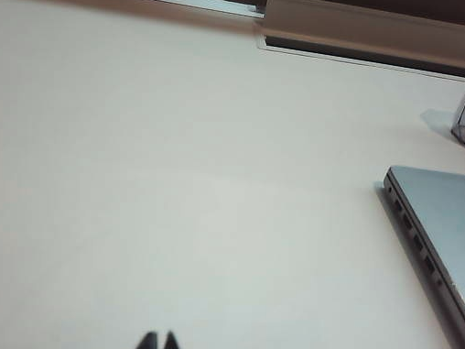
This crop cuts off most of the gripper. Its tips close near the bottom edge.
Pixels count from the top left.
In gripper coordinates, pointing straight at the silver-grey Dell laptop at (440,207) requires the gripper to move down.
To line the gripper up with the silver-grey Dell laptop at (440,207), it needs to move 19.2 cm to the right.
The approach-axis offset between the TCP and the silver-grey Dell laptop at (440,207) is 21.0 cm.
